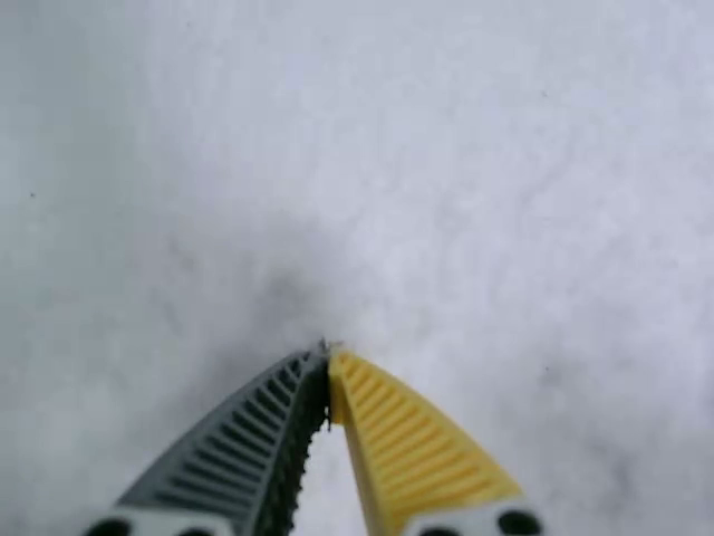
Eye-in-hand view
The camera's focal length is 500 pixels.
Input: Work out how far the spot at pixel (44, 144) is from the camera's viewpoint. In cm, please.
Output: 14.2 centimeters
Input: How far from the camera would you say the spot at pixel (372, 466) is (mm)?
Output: 92 millimeters
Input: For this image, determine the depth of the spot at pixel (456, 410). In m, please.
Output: 0.139 meters
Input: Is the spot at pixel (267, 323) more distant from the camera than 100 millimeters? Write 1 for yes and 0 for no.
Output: 1
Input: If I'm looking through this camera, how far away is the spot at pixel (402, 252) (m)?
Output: 0.141 meters
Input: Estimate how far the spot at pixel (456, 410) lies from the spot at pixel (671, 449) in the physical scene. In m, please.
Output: 0.060 meters
